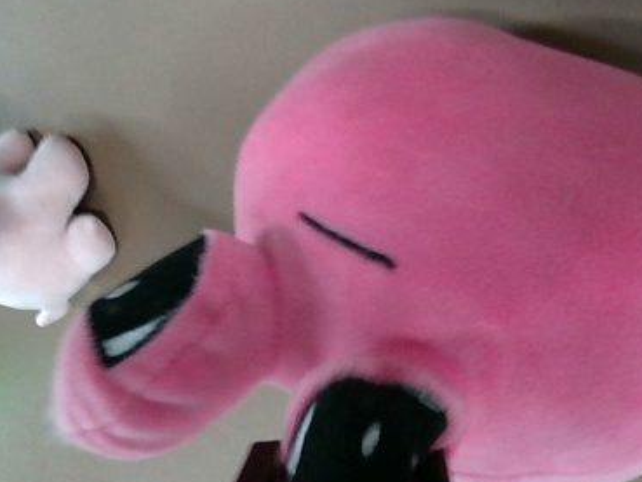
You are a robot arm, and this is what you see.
**Question:** Need the closer of the surface at [192, 100] and the surface at [190, 326] to the camera. Tell me briefly.
**Answer:** Going with the surface at [190, 326].

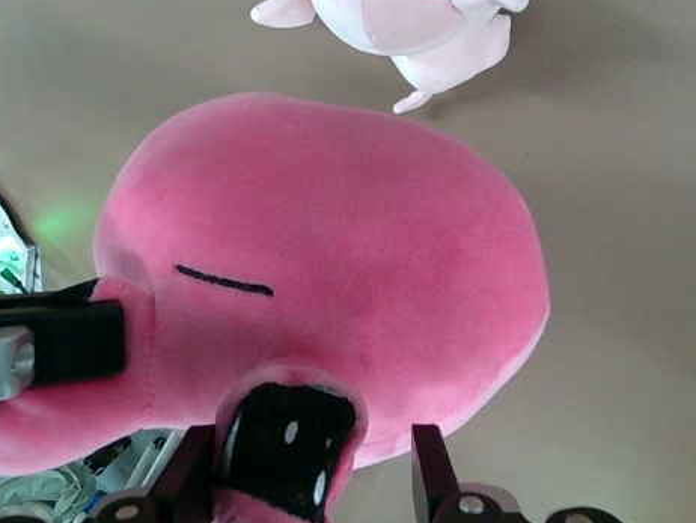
**Question:** Need the closer of the surface at [684, 73] and the surface at [256, 210] to the camera. Tell me briefly.
**Answer:** Going with the surface at [256, 210].

